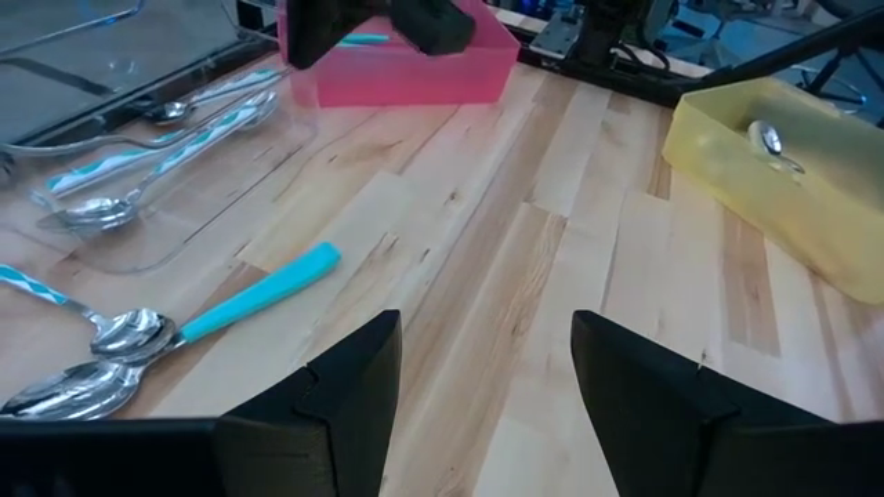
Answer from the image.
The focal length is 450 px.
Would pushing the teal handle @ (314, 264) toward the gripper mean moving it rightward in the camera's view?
yes
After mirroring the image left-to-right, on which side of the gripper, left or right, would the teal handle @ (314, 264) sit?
right
